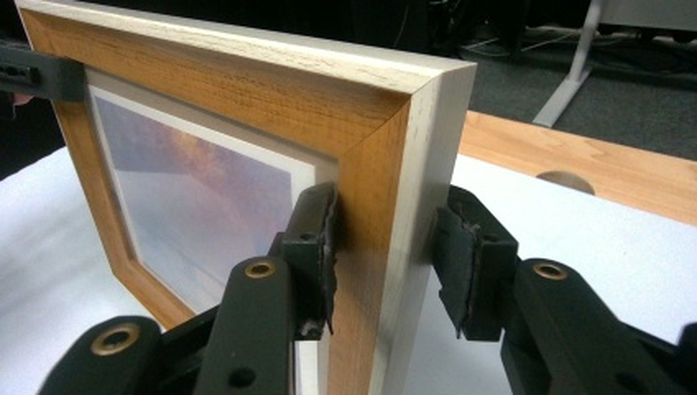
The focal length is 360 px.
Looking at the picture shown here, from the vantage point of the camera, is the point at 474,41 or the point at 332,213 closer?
the point at 332,213

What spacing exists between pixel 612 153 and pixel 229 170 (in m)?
0.355

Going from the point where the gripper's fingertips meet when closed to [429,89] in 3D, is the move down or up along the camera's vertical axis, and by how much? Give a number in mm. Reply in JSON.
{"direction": "up", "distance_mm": 27}

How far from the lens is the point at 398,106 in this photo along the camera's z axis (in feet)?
0.244

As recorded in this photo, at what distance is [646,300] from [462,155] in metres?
0.176

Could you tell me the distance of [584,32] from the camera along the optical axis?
1.308m

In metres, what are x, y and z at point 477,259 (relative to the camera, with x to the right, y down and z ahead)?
(0.027, 0.013, 0.074)

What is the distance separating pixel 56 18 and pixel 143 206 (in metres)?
0.111

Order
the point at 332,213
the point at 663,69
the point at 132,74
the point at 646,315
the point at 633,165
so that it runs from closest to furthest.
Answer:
the point at 332,213 → the point at 132,74 → the point at 646,315 → the point at 633,165 → the point at 663,69

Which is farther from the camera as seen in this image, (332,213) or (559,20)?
(559,20)

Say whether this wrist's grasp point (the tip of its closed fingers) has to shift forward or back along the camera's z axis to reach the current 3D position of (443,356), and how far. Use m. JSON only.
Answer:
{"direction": "forward", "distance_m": 0.102}

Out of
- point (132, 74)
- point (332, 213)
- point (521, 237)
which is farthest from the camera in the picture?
point (521, 237)

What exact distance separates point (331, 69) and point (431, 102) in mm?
24

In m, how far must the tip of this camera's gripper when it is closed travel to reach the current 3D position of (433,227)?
0.024

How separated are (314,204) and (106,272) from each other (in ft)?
0.996

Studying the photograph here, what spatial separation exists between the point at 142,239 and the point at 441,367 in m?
0.204

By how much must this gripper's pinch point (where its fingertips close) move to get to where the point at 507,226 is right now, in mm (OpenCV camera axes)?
(113, 16, 161)

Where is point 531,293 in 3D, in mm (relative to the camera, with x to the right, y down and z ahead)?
(32, 17, 63)

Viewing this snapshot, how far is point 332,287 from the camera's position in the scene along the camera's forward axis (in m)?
0.080

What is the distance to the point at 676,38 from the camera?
4.849 ft

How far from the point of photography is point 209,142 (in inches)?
5.93

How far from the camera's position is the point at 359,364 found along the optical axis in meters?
0.100

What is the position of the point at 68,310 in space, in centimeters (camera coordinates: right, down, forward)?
(-22.3, 9.0, 28.3)

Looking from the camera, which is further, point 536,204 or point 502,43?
point 502,43

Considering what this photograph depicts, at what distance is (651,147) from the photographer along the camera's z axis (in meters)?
1.151

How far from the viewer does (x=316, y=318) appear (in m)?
0.073

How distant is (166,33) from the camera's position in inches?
4.55
